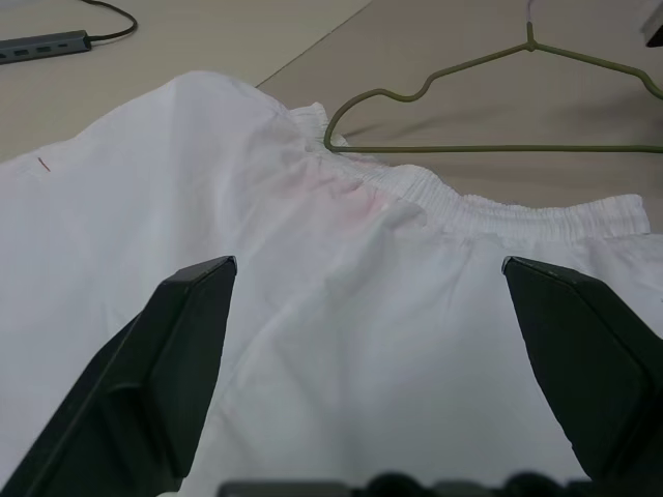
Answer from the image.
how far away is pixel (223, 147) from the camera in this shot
Roughly 24.5 centimetres.

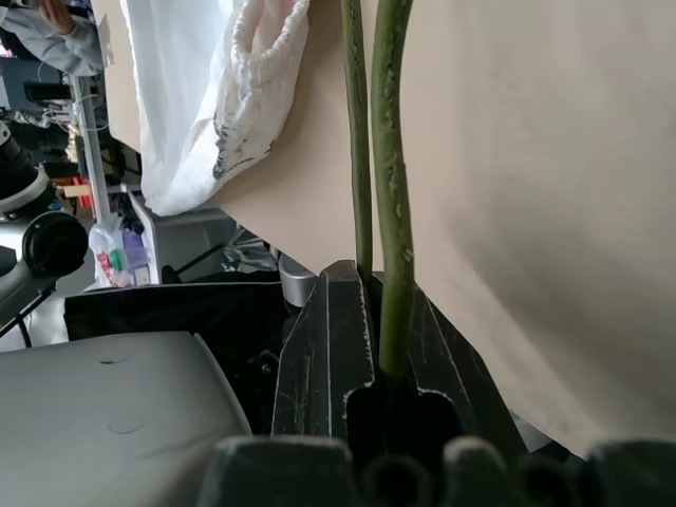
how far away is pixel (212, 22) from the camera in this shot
Roughly 22.7 centimetres.

